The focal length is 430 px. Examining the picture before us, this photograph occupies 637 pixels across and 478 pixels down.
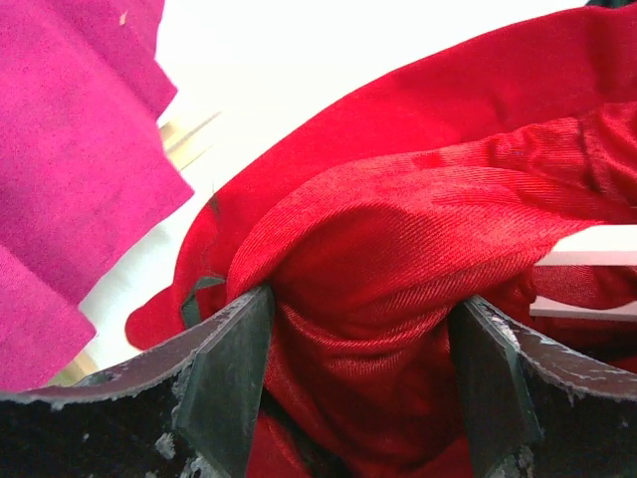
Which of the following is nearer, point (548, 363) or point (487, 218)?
point (548, 363)

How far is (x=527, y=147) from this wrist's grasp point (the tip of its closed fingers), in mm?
83

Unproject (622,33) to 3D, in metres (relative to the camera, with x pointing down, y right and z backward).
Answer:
(-0.071, 0.105, -0.136)

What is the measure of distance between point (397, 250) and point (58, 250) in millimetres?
167

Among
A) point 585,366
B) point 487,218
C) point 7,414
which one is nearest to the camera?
point 7,414

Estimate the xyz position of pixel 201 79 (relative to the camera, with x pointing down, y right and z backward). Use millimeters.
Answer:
(-162, -117, -449)

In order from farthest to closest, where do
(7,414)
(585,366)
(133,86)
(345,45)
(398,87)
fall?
(345,45), (133,86), (398,87), (585,366), (7,414)

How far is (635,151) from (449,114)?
0.067 meters

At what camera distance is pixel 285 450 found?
14.1 cm

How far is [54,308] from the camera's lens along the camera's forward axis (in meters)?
0.204

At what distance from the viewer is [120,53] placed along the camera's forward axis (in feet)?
0.835

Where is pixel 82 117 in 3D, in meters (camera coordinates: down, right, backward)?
(-0.055, -0.106, -0.207)

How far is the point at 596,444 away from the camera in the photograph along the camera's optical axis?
0.052 meters

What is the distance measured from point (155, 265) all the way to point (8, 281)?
6.88 inches

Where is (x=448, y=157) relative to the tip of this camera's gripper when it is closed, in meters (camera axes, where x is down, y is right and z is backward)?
(-0.049, 0.033, -0.004)

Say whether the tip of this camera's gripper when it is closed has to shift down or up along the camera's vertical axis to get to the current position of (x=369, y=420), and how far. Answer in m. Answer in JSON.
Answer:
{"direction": "down", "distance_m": 0.041}

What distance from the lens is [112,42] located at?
24.8 centimetres

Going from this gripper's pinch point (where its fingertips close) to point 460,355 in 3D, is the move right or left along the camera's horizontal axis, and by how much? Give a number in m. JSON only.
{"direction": "right", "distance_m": 0.028}

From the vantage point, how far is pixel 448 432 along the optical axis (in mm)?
138

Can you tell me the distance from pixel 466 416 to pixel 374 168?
7.9cm

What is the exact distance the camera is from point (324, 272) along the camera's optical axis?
12.7cm

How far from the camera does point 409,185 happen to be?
4.89 inches

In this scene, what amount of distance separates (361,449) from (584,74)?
155 mm

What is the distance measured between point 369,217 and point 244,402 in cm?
5.9

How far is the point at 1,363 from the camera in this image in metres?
0.185

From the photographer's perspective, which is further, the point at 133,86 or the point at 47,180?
the point at 133,86

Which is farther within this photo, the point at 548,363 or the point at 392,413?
the point at 392,413
